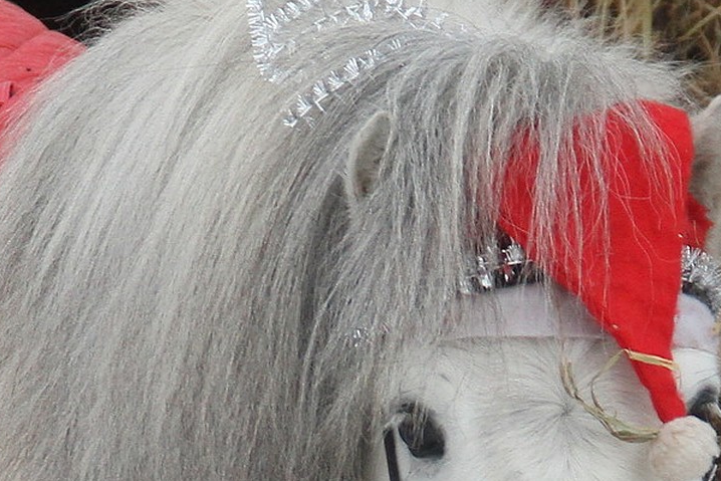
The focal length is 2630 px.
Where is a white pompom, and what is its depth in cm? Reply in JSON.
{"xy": [684, 449], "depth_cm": 156.3}
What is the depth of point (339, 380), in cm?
164.6
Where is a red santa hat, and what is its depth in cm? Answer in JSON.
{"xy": [625, 250], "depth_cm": 162.1}
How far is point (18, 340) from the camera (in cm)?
182.6
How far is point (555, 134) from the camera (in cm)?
162.8
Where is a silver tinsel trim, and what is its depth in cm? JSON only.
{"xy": [307, 24], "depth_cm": 175.0}
